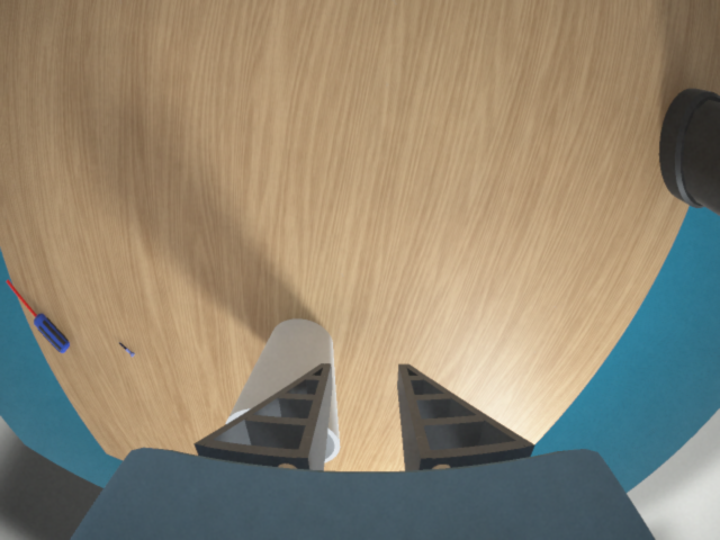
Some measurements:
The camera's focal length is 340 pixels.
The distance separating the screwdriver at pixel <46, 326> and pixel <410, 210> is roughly 37.0 cm.
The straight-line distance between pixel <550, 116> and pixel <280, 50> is 15.4 cm.
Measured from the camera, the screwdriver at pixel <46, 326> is 23.9 cm away.
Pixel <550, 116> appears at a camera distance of 15.9 cm.
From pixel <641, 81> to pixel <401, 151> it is 17.2 cm.
